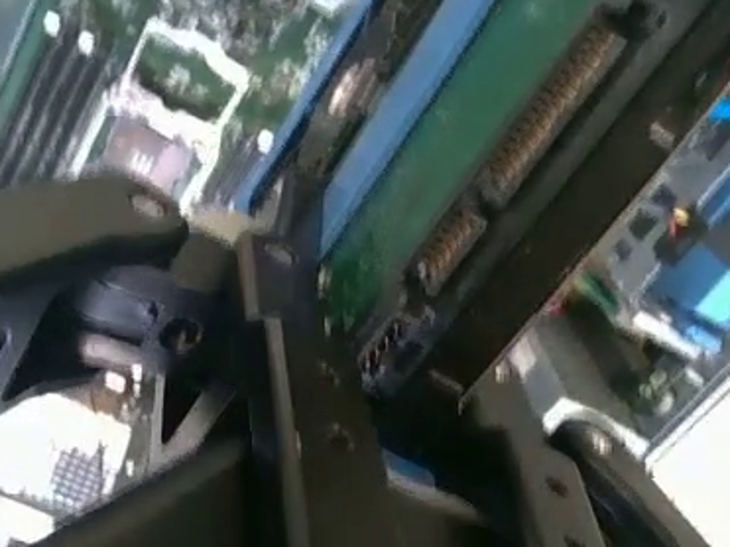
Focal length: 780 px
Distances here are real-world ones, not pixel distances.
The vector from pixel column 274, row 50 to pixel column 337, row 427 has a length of 0.41 m.
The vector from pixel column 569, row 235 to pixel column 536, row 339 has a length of 0.36 m.
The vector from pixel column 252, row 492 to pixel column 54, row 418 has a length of 0.57 m.
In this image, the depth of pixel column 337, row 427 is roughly 0.08 m.
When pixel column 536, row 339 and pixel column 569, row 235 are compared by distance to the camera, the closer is pixel column 569, row 235.
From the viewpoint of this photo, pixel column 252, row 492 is 0.08 m away.
